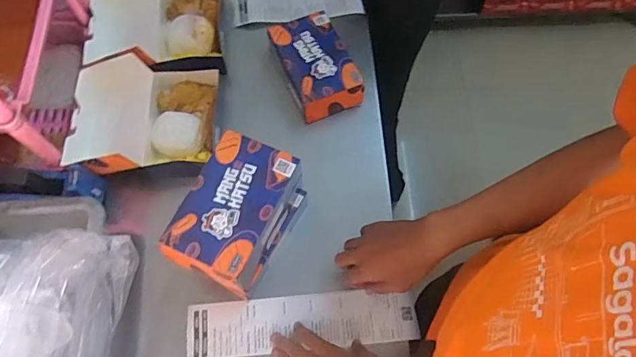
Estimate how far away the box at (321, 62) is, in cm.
83.7
